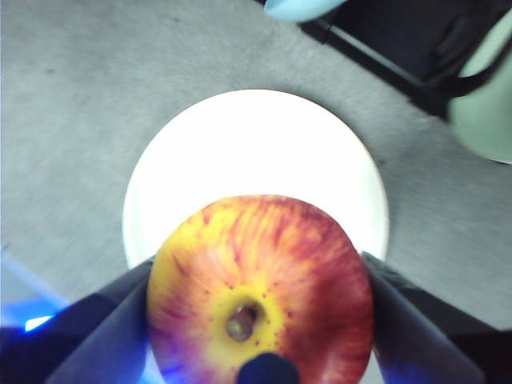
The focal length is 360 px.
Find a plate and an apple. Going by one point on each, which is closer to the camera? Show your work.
Plate: pixel (248, 142), depth ≈ 30.4 cm
Apple: pixel (260, 275), depth ≈ 8.9 cm
Comparison: 8.9 < 30.4
Closer to the camera: apple
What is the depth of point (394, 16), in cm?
30.3
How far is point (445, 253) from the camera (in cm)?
29.2
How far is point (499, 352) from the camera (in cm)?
6.5
